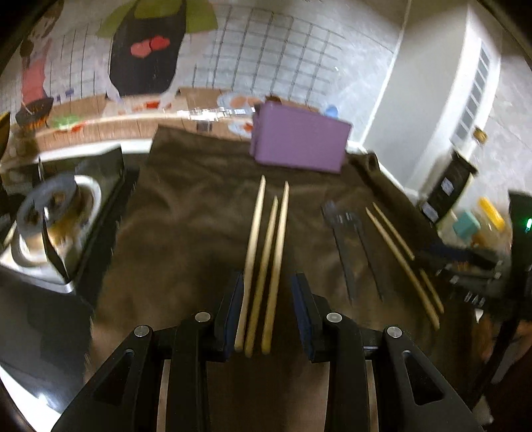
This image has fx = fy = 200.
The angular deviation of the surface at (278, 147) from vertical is 11°.
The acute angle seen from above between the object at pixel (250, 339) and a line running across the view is 83°.
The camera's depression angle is 42°.
